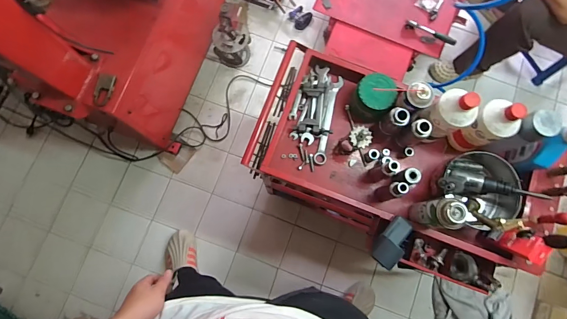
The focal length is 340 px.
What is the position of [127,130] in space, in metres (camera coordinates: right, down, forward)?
(-0.714, -0.134, 1.546)

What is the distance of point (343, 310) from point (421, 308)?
1234 millimetres

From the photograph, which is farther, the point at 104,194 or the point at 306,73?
the point at 104,194

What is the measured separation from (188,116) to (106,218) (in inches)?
23.41

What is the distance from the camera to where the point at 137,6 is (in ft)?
3.360

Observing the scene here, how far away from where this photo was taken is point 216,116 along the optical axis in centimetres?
163.3

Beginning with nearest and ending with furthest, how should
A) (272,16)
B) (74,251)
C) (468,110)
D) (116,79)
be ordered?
(468,110) → (116,79) → (74,251) → (272,16)

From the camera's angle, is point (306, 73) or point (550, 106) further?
point (550, 106)

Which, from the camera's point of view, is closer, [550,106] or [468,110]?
[468,110]

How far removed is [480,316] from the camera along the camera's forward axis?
1.495m

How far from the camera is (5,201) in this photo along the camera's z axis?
5.175ft

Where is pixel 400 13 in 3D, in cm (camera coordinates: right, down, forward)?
(53.3, -66.8, 154.3)

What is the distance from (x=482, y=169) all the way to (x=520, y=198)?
0.358 ft

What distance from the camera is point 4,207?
1553 millimetres

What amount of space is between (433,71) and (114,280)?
1783 mm

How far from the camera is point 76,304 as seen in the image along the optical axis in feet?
4.863

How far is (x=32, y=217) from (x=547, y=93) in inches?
101.73

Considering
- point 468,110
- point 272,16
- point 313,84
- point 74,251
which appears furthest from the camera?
point 272,16

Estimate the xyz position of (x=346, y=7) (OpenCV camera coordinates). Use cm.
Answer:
(29.0, -70.0, 155.1)

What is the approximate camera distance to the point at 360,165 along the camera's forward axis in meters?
0.903

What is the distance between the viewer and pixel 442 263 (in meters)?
0.851

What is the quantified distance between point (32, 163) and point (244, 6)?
4.278 ft

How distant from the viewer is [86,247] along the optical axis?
1523 millimetres
